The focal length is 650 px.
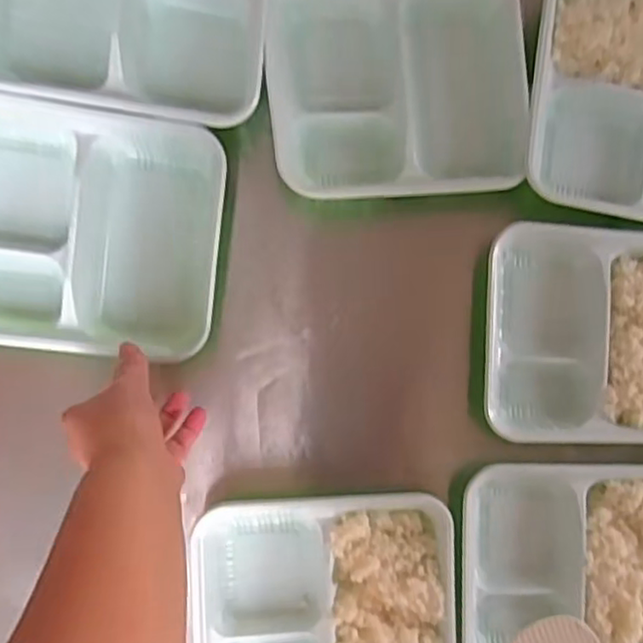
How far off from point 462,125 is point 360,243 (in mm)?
217

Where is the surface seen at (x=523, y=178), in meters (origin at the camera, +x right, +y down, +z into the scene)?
(0.174, -0.121, 0.563)

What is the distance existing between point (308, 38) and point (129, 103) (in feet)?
0.52

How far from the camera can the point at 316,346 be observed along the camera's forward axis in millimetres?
826

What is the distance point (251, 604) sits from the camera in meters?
0.57

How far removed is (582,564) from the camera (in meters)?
0.53

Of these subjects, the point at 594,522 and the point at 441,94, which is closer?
the point at 594,522

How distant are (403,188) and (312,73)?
124 mm

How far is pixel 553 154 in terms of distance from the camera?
603 mm

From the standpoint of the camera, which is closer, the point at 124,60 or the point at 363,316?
the point at 124,60

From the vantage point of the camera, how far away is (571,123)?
1.967 feet

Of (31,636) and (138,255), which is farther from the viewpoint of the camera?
(138,255)

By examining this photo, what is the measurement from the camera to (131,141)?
23.53 inches

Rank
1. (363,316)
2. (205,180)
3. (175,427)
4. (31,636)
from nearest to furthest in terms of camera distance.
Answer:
1. (31,636)
2. (175,427)
3. (205,180)
4. (363,316)

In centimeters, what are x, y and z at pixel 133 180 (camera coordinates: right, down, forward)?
(-14.7, -11.0, 60.6)

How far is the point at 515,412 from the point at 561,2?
360mm

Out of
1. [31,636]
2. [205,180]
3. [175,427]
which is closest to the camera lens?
[31,636]

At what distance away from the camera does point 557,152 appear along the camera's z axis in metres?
0.60

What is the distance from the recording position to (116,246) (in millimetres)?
603

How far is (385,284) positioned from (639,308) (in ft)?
1.07

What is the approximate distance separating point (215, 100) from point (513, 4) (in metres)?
0.26

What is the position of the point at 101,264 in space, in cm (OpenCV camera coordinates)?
(-17.3, -4.1, 59.8)

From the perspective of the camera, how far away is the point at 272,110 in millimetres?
586
